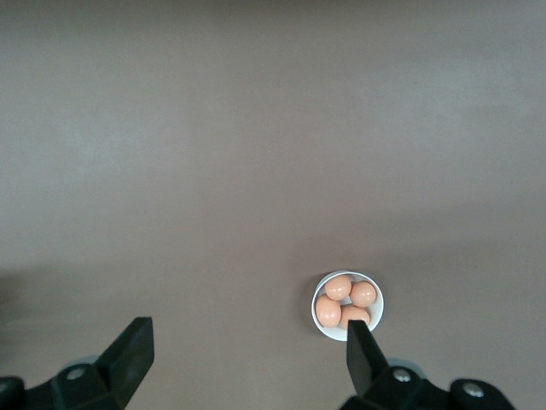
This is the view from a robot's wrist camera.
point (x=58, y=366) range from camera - 582 millimeters.
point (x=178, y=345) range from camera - 584 millimeters.
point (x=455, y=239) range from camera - 576 millimeters.
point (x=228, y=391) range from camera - 597 millimeters.
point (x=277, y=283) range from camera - 576 millimeters.
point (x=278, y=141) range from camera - 547 millimeters.
